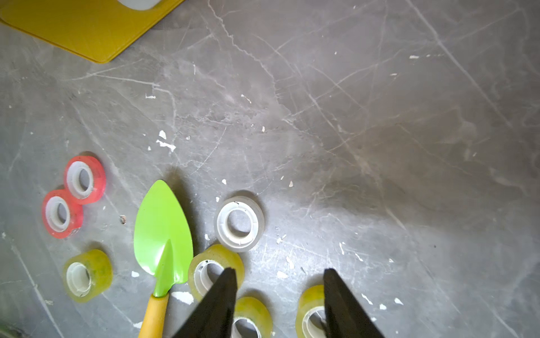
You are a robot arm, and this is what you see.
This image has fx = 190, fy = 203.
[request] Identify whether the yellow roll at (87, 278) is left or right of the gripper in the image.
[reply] Left!
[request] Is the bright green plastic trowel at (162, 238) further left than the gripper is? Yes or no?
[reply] yes
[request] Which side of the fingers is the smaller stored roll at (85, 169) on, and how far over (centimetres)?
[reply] About 22.5cm to the left.
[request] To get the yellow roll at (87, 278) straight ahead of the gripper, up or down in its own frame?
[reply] It's down in the gripper's frame.
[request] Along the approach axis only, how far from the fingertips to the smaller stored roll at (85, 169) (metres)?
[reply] 0.134m in the pointing direction.
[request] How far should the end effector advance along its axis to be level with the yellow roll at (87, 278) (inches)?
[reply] 3.1in.
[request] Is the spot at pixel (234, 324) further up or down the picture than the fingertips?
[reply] In the picture, the spot at pixel (234, 324) appears further down.
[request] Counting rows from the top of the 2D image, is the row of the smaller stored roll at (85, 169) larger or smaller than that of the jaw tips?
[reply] The row number is smaller for the smaller stored roll at (85, 169).
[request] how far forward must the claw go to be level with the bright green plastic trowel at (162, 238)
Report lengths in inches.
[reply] 3.3in in the pointing direction.
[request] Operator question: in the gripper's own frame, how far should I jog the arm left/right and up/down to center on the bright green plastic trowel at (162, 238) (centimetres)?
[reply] Go 12.0cm to the left and 6.2cm down.
